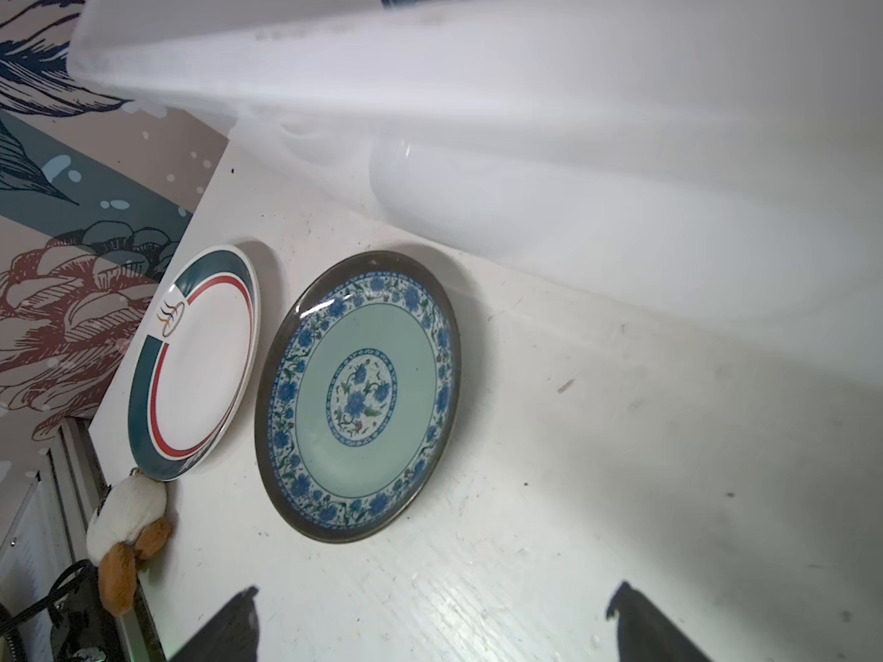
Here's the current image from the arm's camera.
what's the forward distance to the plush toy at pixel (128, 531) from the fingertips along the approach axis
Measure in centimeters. 16.5 cm
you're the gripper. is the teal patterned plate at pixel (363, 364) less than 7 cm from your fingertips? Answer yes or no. no
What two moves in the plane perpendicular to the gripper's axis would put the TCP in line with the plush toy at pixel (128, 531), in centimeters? left by 22.2 cm, down by 14.8 cm
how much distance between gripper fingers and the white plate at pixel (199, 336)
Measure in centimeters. 34.5 cm
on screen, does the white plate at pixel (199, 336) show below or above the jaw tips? above
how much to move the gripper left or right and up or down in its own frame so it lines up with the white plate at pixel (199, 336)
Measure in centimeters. left by 20.0 cm, down by 5.1 cm
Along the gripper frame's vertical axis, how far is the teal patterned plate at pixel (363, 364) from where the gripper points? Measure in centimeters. down by 2.1 cm
